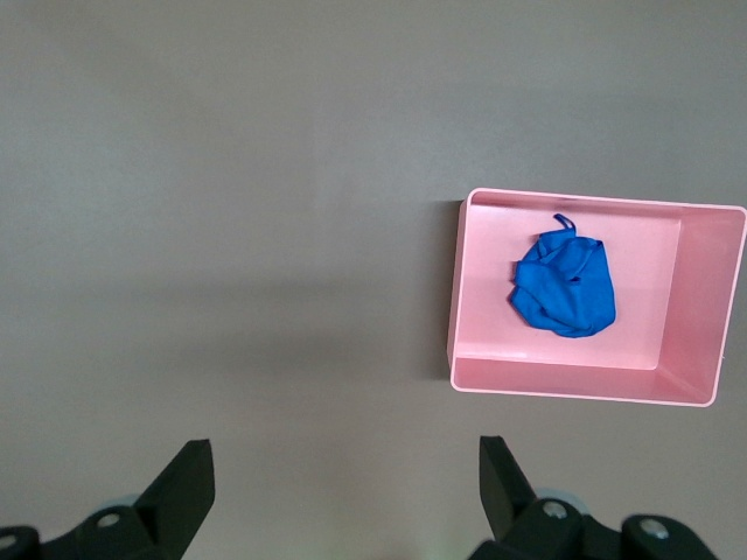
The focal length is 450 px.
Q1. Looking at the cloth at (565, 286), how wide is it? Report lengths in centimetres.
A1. roughly 14.3 cm

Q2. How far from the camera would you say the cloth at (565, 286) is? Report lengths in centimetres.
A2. Looks like 58.0 cm.

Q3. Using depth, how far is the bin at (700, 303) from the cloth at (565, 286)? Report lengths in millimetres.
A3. Around 170 mm, point to point.

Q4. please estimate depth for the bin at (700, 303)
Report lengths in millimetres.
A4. I'd say 567 mm.

